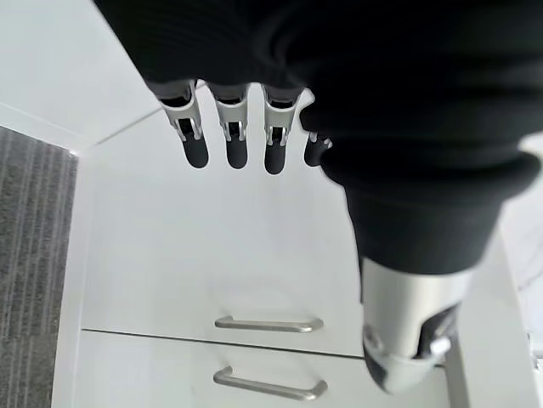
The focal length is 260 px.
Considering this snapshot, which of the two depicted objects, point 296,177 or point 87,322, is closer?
point 296,177

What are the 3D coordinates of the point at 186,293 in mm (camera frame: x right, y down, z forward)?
(-131, 139, 403)

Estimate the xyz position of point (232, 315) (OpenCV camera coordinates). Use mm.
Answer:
(-52, 148, 342)

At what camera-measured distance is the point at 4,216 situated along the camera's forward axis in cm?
56.1

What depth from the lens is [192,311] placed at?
1.272 feet

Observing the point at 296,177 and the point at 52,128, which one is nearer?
the point at 296,177

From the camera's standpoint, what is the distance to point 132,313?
46.5cm

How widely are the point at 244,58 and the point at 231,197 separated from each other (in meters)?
0.331

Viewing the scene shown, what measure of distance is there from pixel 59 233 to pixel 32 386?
326 millimetres

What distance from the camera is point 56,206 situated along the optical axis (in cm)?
64.6

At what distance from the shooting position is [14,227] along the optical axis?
57.0cm

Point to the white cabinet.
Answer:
(212, 272)

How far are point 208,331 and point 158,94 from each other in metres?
0.332

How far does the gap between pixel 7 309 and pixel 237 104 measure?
27.50 inches

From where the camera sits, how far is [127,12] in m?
0.065

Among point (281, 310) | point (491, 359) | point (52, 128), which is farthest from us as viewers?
point (52, 128)

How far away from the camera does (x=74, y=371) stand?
523 mm

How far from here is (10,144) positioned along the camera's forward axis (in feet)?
1.959
